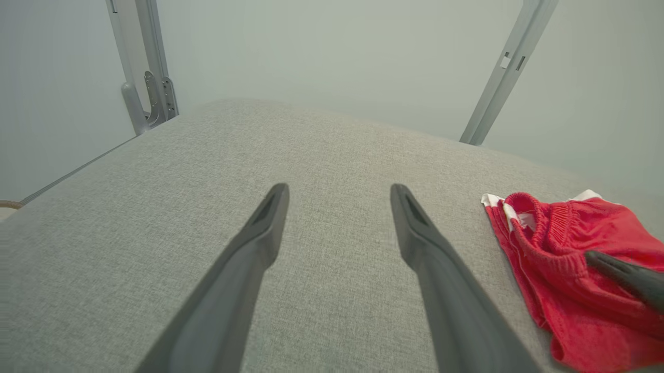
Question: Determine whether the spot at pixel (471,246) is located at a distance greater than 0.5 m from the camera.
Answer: nope

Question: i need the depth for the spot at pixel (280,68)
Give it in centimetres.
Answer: approximately 68.2 cm

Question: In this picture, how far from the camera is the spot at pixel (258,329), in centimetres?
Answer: approximately 15.7 cm

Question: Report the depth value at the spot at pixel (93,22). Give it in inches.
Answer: approximately 20.0 in

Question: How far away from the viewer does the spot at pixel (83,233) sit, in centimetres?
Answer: approximately 18.6 cm

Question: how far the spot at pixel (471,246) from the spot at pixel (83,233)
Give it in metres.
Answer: approximately 0.322 m

